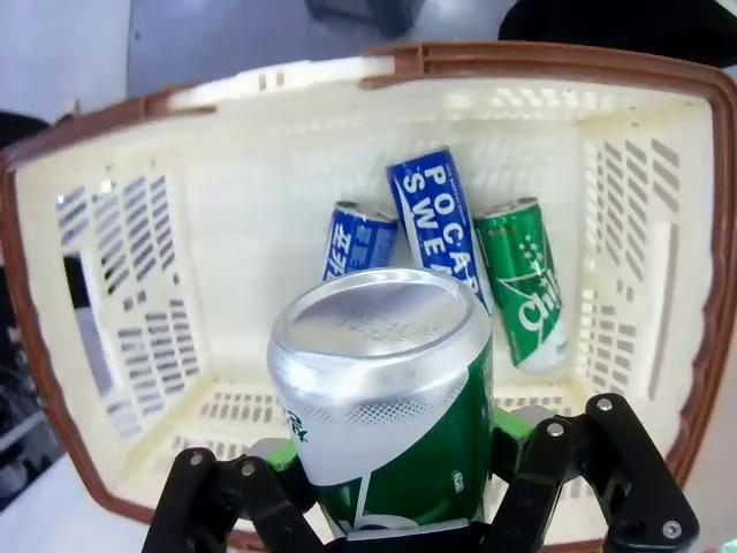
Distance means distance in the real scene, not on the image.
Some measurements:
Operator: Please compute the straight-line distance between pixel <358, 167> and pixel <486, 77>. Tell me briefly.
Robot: Somewhere around 0.212 m.
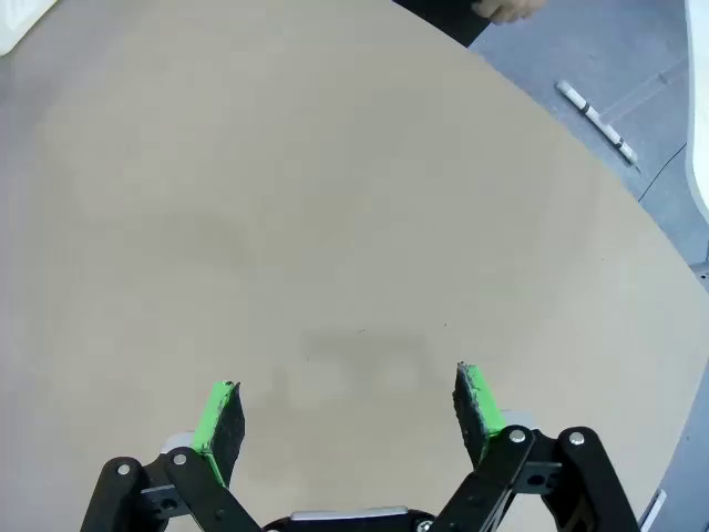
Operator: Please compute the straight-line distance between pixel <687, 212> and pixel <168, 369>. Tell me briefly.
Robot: Somewhere around 2.042 m.
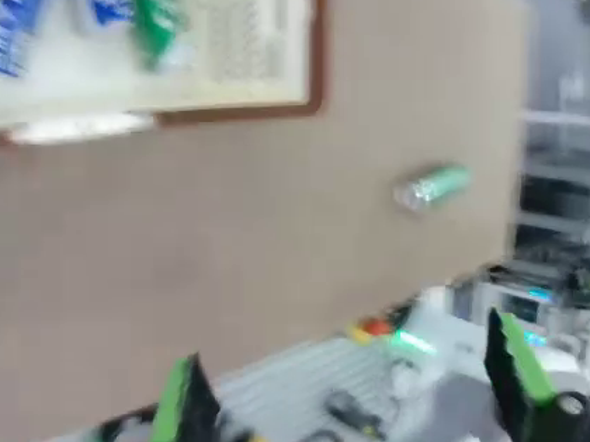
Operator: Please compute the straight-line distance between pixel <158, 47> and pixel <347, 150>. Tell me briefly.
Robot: Somewhere around 0.333 m.
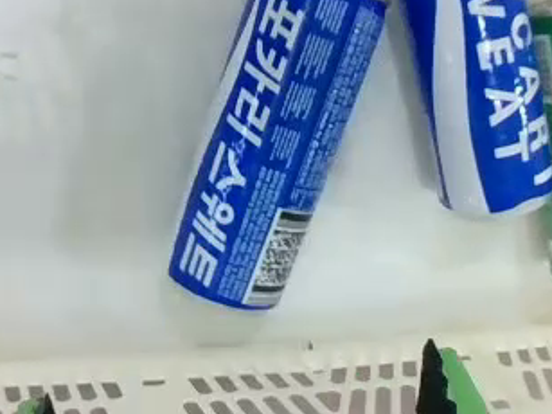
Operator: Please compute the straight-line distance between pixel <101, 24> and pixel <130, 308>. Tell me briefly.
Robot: Somewhere around 0.130 m.
